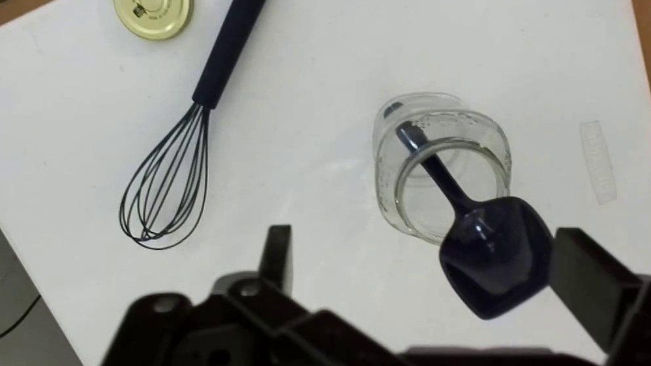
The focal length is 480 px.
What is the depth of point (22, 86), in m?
0.44
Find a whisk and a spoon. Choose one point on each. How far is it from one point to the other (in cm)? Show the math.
Whisk: at (160, 224), depth ≈ 47.0 cm
Spoon: at (496, 248), depth ≈ 22.9 cm
Difference across the image ≈ 24.9 cm
Depth difference = 47.0 − 22.9 = 24.1 cm
Distance = √(difference across the image² + depth difference²) = √(24.9² + 24.1²) = 34.7 cm
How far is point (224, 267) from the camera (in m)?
0.48
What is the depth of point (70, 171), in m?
0.46
